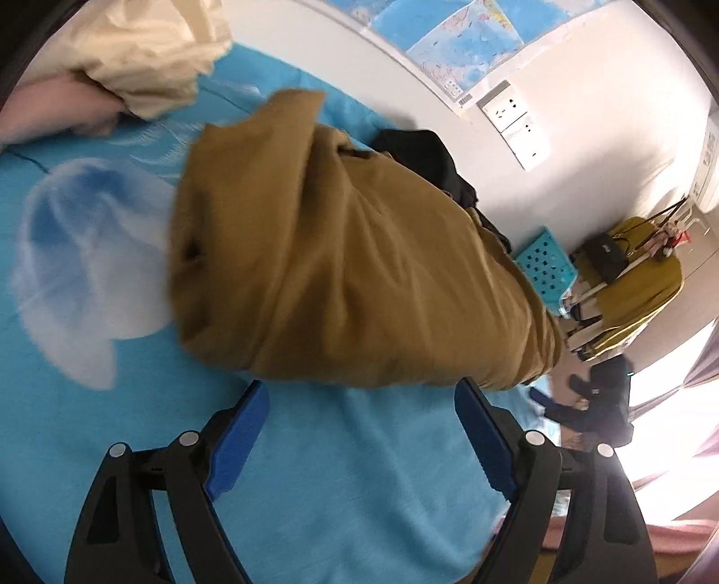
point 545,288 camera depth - 74.2 cm
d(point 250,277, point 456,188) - 40.2 cm
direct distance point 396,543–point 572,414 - 36.2 cm
